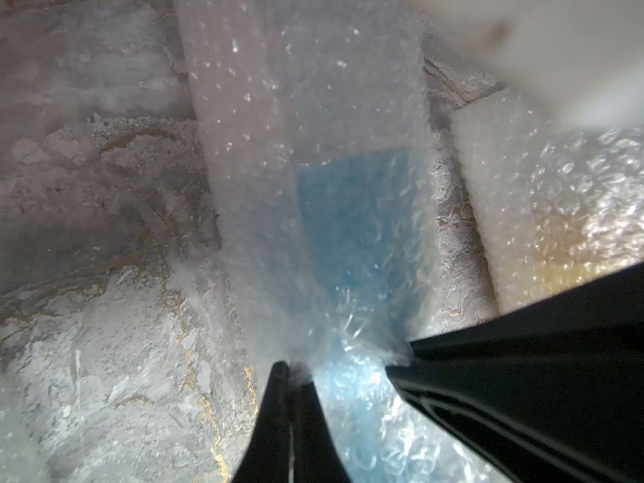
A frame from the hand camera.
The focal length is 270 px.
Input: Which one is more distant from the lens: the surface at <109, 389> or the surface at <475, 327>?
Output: The surface at <109, 389>
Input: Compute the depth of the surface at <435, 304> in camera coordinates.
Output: 0.200 meters
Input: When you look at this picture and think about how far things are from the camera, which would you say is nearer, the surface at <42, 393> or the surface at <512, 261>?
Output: The surface at <42, 393>
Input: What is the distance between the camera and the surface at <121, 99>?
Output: 0.135 meters
